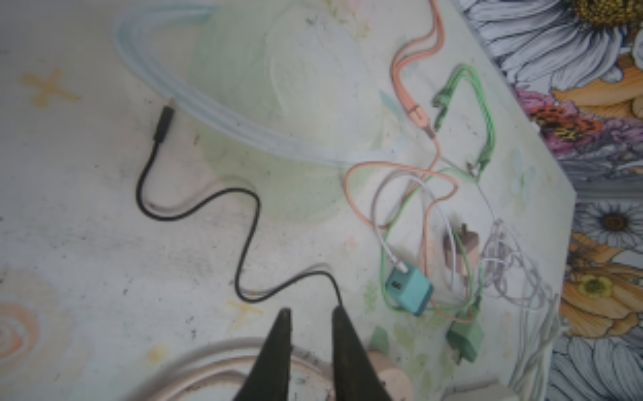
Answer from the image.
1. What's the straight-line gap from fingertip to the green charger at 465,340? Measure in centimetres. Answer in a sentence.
That's about 33.5 centimeters.
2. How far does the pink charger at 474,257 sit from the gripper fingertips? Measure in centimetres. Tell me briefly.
Around 31.2 centimeters to the pink charger at 474,257.
